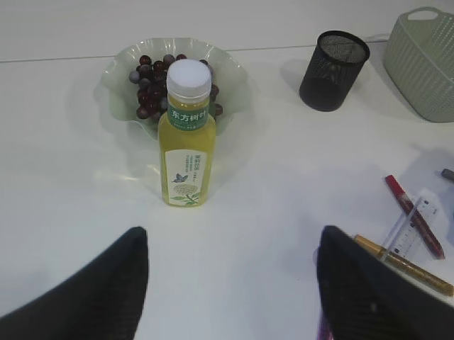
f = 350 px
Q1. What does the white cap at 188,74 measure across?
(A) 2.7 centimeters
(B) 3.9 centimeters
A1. B

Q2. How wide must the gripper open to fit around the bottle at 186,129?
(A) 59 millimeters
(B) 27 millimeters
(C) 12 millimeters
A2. A

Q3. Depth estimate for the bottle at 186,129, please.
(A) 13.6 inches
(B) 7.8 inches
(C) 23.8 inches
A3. A

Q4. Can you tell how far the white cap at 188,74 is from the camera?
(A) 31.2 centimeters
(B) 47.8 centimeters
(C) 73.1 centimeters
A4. A

